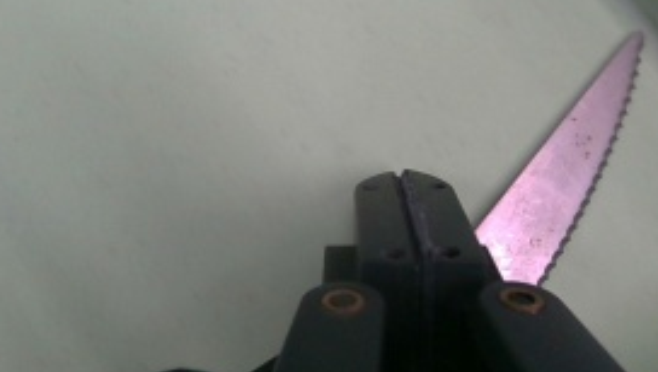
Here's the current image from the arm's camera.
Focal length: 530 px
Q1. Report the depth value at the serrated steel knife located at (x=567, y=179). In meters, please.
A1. 0.111 m from the camera.

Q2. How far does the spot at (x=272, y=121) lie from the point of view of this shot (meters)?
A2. The depth is 0.116 m.

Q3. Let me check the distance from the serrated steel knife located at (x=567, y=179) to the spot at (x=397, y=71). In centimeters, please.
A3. About 4.4 cm apart.

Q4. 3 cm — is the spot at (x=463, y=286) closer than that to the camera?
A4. No.

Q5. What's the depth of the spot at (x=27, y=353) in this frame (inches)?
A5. Roughly 4.5 in from the viewpoint.

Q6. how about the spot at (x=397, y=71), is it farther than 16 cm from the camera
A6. No.

